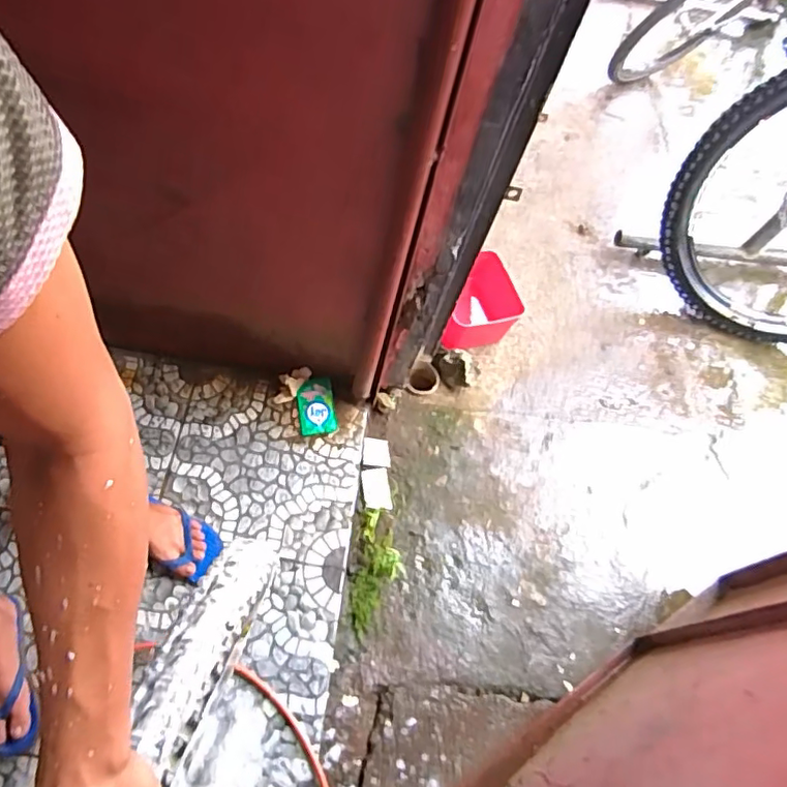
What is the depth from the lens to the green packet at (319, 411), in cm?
130.1
